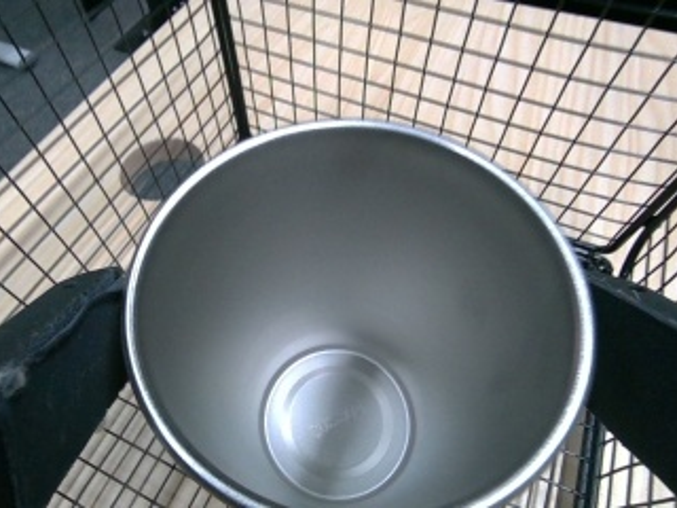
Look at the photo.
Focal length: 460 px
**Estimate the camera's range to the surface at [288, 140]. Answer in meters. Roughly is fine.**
It's 0.10 meters away.

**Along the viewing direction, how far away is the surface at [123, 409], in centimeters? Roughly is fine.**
It's about 19 centimeters away.

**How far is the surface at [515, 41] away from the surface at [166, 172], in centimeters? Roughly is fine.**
I get 26 centimeters.

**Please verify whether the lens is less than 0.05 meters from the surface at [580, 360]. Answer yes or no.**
No

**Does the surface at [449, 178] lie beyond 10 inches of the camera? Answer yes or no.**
No

